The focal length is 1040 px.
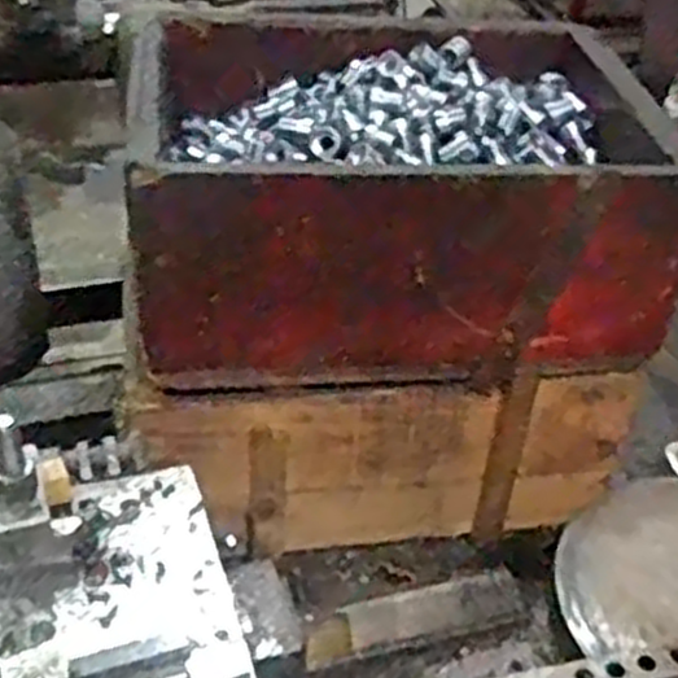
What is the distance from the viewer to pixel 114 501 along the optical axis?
54.5 centimetres

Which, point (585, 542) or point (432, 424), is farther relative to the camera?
point (432, 424)

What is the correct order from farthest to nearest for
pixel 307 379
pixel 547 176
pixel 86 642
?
1. pixel 307 379
2. pixel 547 176
3. pixel 86 642

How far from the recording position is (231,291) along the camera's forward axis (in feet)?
2.06

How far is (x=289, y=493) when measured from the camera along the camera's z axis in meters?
0.74

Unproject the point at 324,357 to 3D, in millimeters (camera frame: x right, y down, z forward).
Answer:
(-9, 12, 666)

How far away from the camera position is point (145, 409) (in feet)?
2.20

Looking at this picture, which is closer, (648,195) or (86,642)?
(86,642)

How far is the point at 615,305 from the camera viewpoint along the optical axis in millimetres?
669

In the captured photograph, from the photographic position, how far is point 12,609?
1.615ft

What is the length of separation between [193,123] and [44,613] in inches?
16.07

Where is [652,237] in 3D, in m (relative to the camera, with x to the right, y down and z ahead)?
(0.194, -0.063, 0.638)

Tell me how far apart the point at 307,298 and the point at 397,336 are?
0.07 m

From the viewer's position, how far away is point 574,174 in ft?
1.98

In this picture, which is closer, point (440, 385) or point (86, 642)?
point (86, 642)

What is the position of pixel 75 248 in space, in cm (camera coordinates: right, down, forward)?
(-30.0, -10.3, 118.6)

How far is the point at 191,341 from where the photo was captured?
2.100 feet

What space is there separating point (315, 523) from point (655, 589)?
26.3 centimetres

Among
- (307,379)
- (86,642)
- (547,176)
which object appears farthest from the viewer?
(307,379)

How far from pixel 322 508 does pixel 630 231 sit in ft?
0.97

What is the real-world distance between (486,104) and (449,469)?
26.3cm

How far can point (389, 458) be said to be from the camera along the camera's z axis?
2.411 ft

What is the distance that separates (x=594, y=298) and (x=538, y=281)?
0.137 ft
